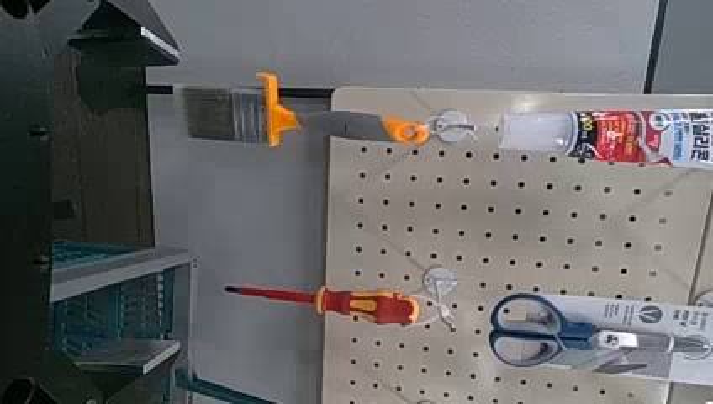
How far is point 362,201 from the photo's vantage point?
0.423 m

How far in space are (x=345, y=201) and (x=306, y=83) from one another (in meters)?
0.154

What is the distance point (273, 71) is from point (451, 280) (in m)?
0.329

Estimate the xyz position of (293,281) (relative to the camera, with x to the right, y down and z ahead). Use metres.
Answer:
(-0.086, 0.100, 0.483)

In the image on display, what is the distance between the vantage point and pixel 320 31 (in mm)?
432

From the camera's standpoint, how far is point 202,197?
0.484 metres

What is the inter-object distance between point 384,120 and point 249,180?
9.18 inches

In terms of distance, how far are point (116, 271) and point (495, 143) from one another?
361mm

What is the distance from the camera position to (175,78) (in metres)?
0.466

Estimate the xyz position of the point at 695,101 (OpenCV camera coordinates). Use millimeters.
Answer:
(326, -101, 351)

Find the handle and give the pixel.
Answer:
(219, 393)

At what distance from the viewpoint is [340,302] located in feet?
1.166

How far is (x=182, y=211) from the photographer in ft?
1.612

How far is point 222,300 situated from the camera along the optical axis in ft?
1.660

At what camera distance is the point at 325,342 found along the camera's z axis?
17.90 inches

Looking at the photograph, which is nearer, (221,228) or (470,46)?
(470,46)
